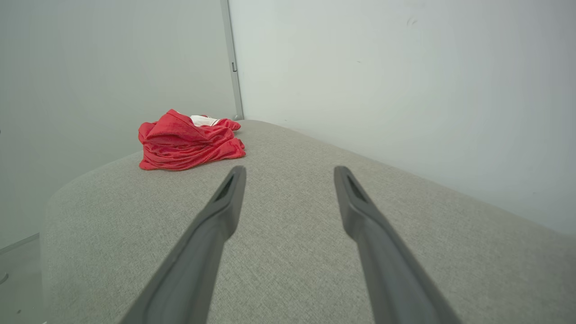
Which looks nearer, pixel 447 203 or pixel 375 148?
pixel 447 203

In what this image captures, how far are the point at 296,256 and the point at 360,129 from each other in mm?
475

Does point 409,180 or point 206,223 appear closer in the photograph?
point 206,223

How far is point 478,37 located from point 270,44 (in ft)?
1.90

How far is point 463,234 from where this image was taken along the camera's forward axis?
27.0 centimetres

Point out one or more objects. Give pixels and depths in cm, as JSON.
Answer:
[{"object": "garment", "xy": [189, 141], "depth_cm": 40.0}]

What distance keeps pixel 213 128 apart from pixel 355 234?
41.5cm

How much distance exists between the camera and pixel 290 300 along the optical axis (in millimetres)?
205

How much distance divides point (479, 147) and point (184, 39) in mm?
910

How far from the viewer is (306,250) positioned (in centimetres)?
25.0

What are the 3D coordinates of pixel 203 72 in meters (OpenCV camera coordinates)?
(-0.321, -0.334, 0.844)

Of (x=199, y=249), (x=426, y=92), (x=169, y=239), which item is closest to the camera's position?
(x=199, y=249)

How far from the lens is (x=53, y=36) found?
531 mm

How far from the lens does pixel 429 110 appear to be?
49.1 cm

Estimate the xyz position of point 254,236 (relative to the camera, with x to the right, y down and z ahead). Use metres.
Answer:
(-0.040, 0.095, 0.269)

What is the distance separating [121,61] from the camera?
25.79 inches

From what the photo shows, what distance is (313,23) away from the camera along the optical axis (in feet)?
2.03

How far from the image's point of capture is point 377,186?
360 mm
